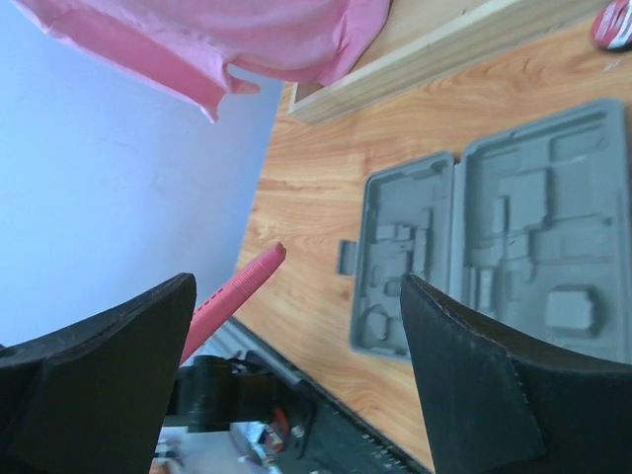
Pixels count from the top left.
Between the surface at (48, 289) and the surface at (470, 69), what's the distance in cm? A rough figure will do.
Approx. 71 cm
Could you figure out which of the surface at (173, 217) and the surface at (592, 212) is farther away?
The surface at (173, 217)
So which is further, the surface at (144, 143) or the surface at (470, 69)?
The surface at (144, 143)
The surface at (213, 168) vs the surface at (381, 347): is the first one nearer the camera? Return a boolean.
False
